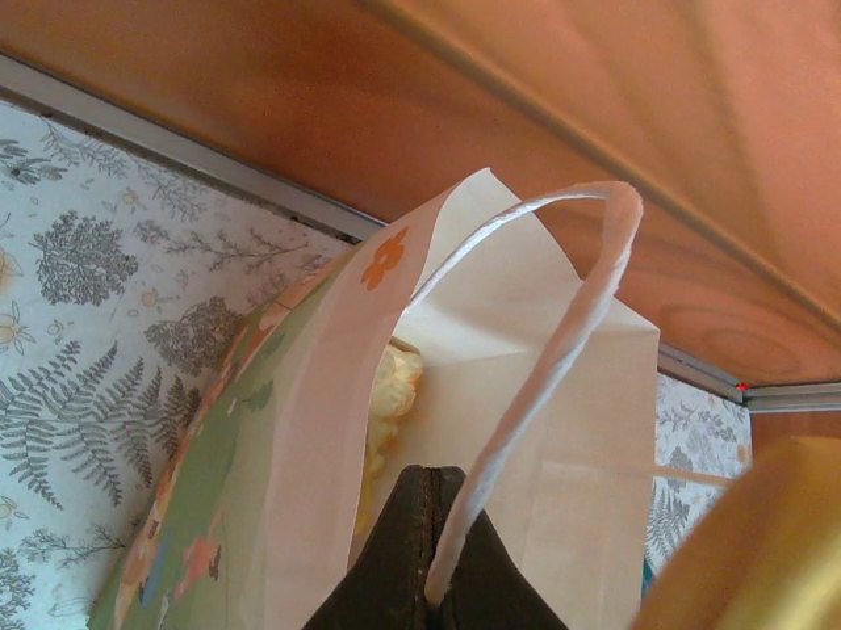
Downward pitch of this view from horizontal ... 53°
